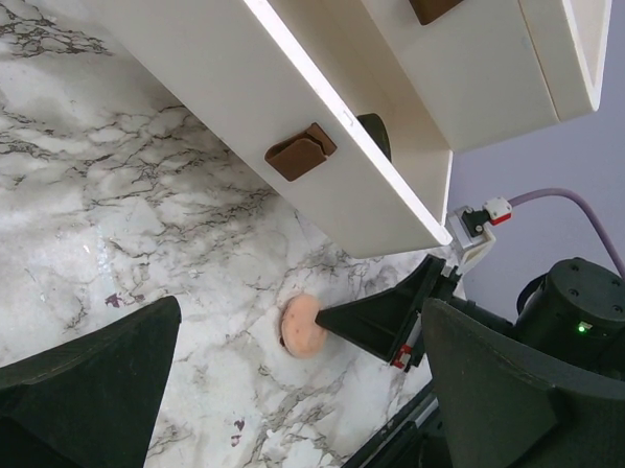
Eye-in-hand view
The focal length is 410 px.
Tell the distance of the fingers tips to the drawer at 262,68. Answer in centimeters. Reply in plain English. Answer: Approximately 12 centimeters.
